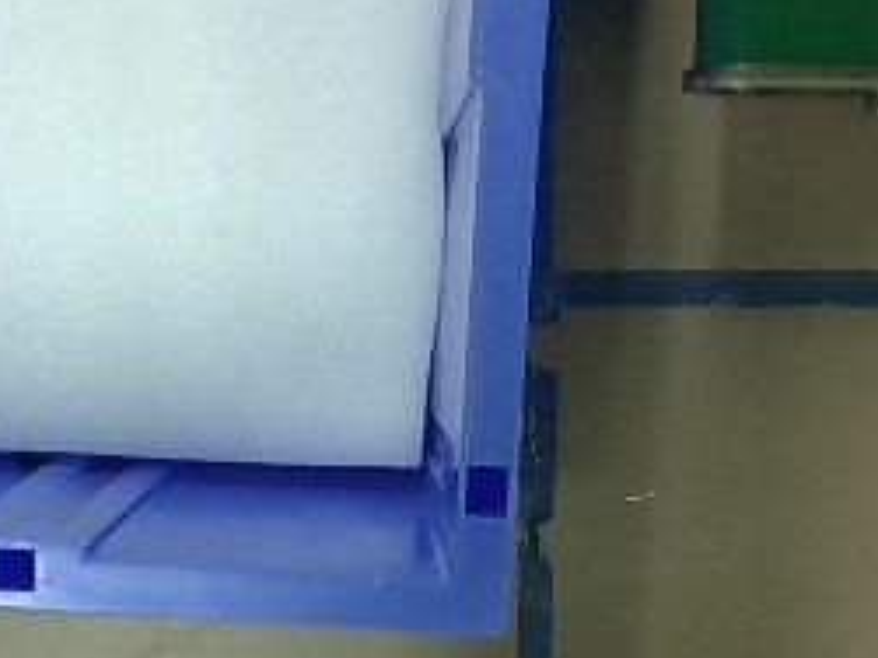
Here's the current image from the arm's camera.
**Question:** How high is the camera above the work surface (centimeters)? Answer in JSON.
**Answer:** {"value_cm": 46.0}

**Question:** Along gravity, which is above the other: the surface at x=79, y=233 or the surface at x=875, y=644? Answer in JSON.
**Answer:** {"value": "surface at x=79, y=233"}

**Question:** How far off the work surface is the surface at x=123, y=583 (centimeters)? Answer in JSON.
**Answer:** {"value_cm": 14.1}

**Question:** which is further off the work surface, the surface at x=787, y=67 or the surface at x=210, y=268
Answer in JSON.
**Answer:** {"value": "surface at x=787, y=67"}

